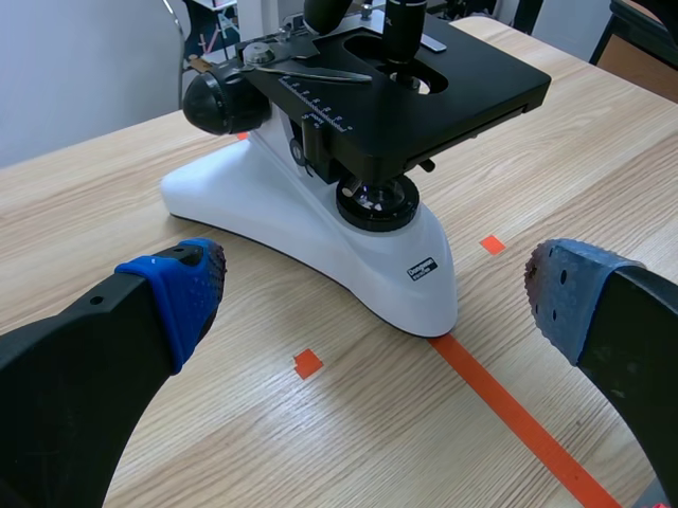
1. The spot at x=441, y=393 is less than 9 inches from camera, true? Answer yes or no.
No
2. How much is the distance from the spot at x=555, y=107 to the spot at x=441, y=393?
Approx. 18.1 inches
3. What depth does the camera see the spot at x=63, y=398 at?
Approx. 2.7 inches
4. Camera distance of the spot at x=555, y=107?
Approx. 22.3 inches
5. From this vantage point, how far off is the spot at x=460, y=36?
Approx. 10.5 inches
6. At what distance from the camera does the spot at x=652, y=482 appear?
Approx. 10.9 inches
